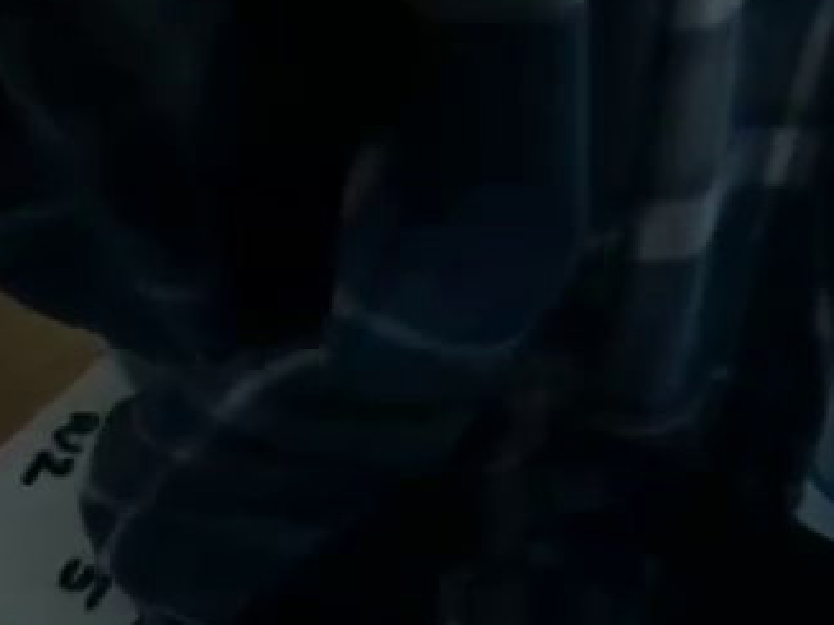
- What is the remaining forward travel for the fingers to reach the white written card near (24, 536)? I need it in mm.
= 12
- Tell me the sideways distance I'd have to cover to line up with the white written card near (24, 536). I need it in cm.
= left by 8.1
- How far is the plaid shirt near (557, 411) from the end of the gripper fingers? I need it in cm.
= 1.5
